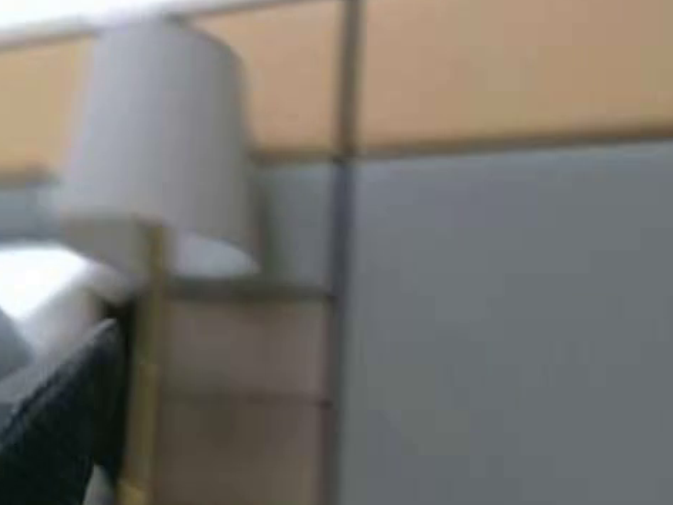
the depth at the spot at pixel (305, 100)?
about 1.168 m
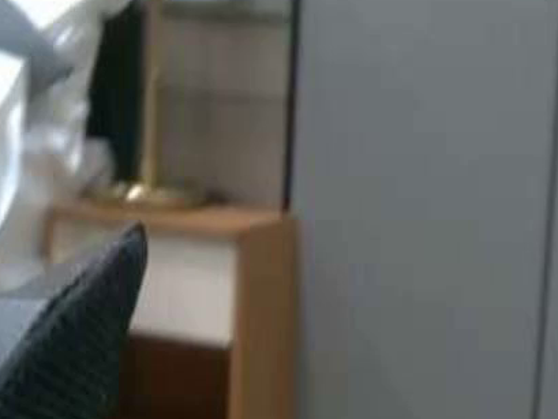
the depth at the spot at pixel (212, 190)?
about 1.550 m
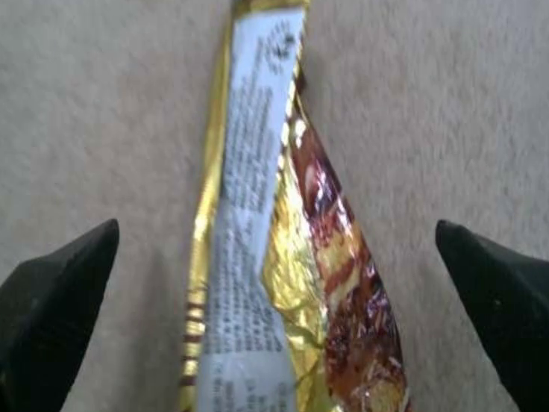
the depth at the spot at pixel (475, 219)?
about 0.153 m
